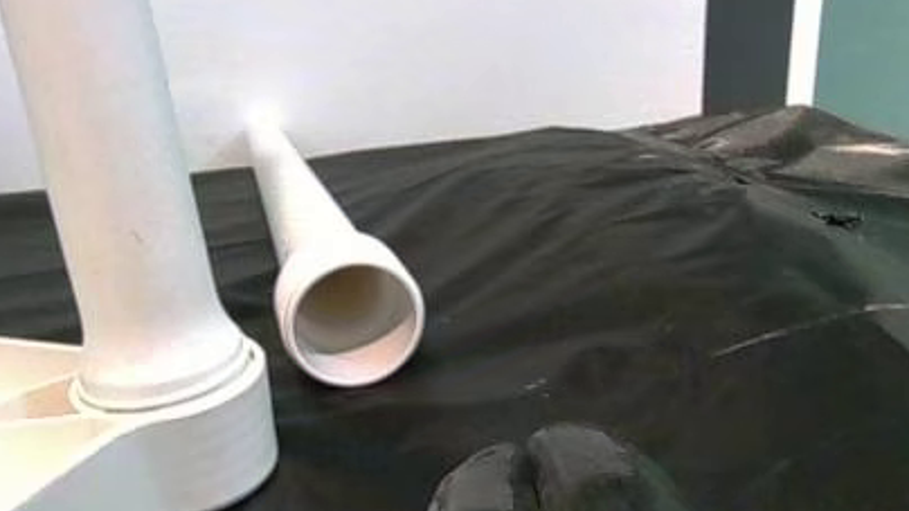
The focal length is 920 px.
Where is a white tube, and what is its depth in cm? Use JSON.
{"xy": [160, 343], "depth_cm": 24.0}
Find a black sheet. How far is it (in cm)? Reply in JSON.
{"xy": [892, 359], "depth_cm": 31.4}
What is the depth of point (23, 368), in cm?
28.6
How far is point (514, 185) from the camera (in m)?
0.492
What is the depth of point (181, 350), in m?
0.242
